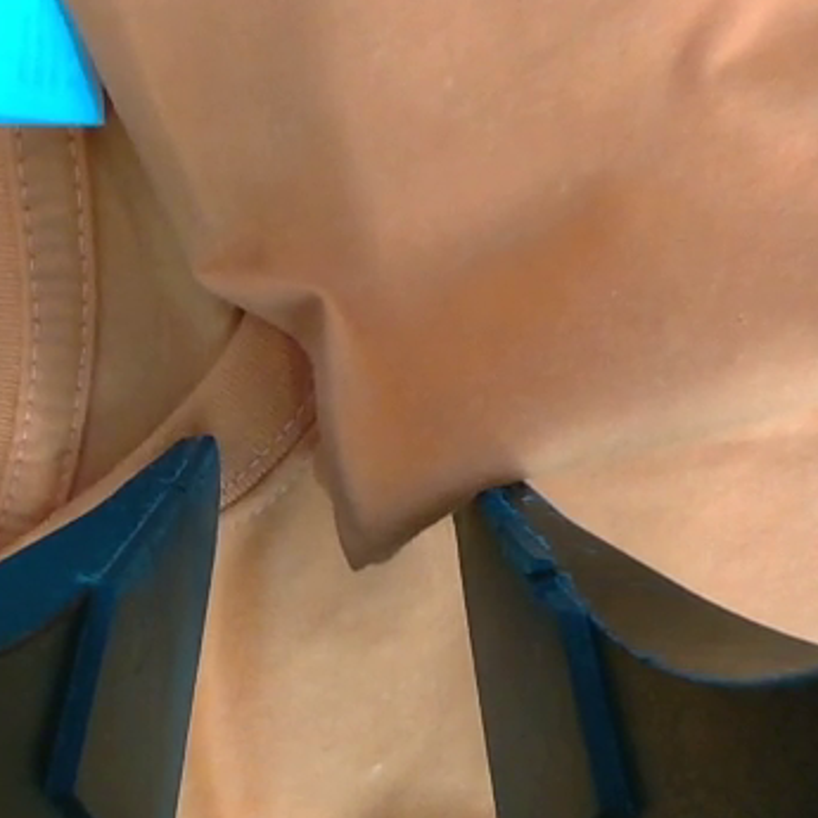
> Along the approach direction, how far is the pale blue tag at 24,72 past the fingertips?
2.3 centimeters
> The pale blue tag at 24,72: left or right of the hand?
Left
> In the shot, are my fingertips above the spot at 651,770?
Yes
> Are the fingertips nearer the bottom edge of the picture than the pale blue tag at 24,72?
Yes
